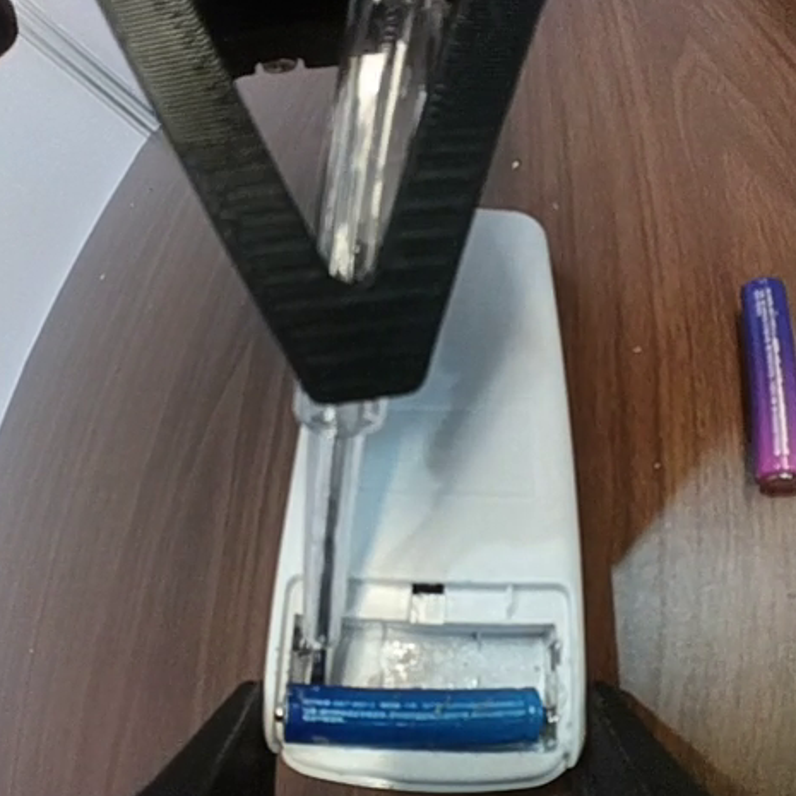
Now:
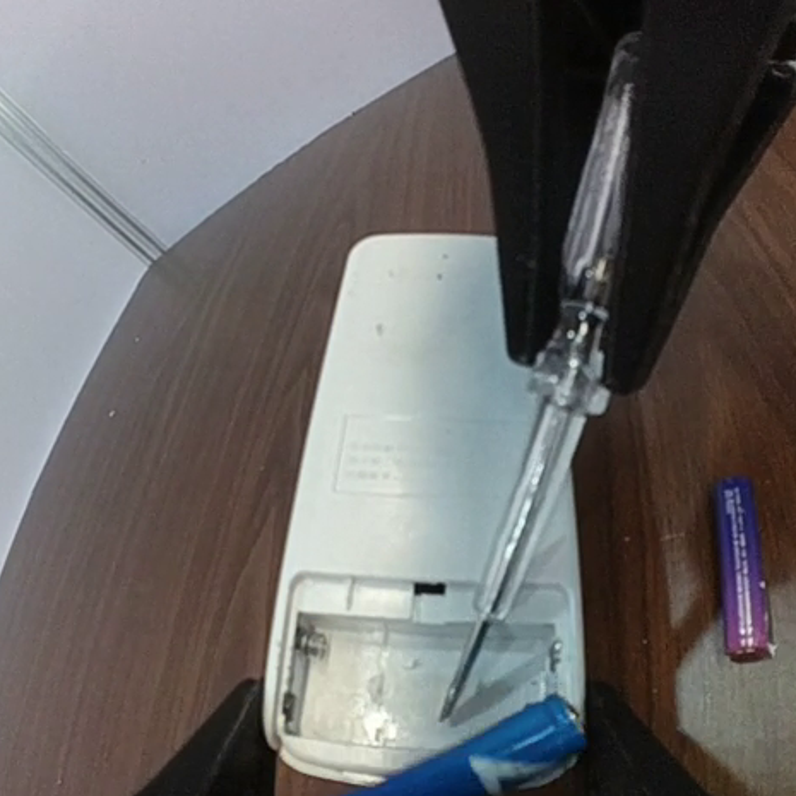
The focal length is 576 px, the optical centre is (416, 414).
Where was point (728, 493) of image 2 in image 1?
[758, 294]
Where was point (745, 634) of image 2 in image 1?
[780, 454]
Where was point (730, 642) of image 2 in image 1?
[760, 465]
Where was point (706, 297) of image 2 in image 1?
[729, 111]
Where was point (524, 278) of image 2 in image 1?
moved
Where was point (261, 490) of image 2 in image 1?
[240, 324]
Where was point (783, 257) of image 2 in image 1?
out of view
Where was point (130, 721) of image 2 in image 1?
[98, 579]
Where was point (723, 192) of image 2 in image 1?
moved
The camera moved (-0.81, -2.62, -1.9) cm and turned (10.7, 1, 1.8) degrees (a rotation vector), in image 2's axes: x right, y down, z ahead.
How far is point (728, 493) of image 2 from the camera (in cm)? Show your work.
Same point in image 1: (758, 294)
Lens distortion: too large to triangulate
Estimated depth ≈ 12.5 cm
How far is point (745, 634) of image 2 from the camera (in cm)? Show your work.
Same point in image 1: (780, 454)
Lens distortion: too large to triangulate
Estimated depth ≈ 10.5 cm
